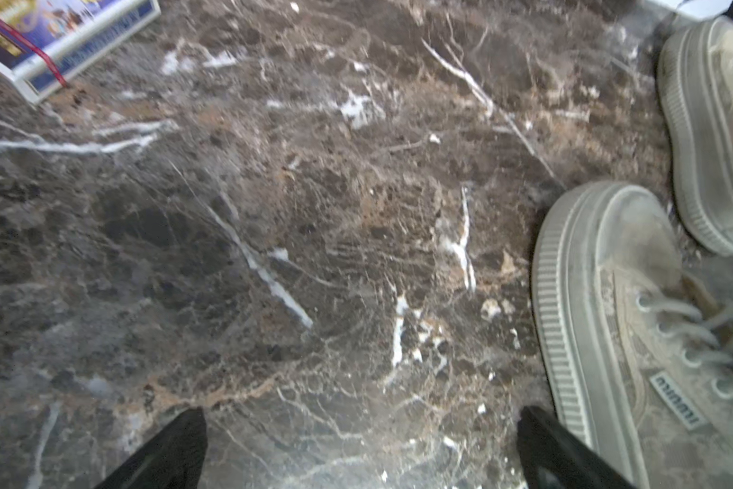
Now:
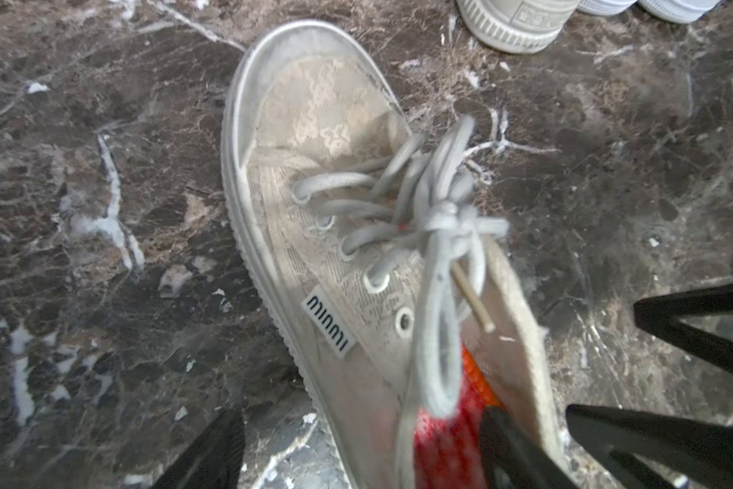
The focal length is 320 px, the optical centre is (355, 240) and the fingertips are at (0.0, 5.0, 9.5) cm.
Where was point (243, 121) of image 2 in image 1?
[607, 238]
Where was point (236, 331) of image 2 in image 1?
[520, 365]
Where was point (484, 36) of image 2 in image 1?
[694, 229]
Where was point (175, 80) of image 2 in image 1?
[507, 170]
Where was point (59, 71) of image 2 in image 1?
[447, 133]
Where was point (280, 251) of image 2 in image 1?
[624, 334]
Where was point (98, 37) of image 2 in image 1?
[470, 121]
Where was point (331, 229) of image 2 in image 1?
[673, 338]
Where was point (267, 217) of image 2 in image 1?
[616, 308]
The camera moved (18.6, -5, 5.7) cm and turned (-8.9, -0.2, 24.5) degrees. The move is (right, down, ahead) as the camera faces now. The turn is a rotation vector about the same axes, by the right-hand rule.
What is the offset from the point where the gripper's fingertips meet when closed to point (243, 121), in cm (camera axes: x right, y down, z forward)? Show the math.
Match in image 1: (607, 238)
Lens distortion: small
Without the rotation = (607, 238) rotated by (8.9, 0.2, -24.5) degrees = (584, 79)
Shift in x = 584 - 243 = 341 px
Pixels from centre = 584 - 355 = 229 px
Depth = (focal length * move right - pixels from centre * move ahead) / shift = (320 * 18.6 - 229 * 5.7) / 341 = (5952 - 1305.3) / 341 = 4646.7 / 341 = 13.6 cm
Right of the camera ≈ -4.8 cm
Down from the camera ≈ -4.7 cm
Offset = (right, down, depth) - fingertips = (-4.8, -4.7, 13.6) - (0.0, 5.0, 9.5) = (-4.8, -9.7, 4.1) cm
Would closing now pinch that exact spot? no
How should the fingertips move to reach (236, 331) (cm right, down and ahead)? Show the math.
Match in image 1: (520, 365)
Lens distortion: small
Without the rotation = (520, 365) rotated by (8.9, 0.2, -24.5) degrees = (542, 236)
Shift in x = 542 - 236 = 306 px
Pixels from centre = 542 - 355 = 187 px
Depth = (focal length * move right - pixels from centre * move ahead) / shift = (320 * 18.6 - 187 * 5.7) / 306 = (5952 - 1065.9) / 306 = 4886.1 / 306 = 16.0 cm
Right of the camera ≈ -5.9 cm
Down from the camera ≈ 4.2 cm
Offset = (right, down, depth) - fingertips = (-5.9, 4.2, 16.0) - (0.0, 5.0, 9.5) = (-5.9, -0.8, 6.5) cm
Would closing now pinch that exact spot? no
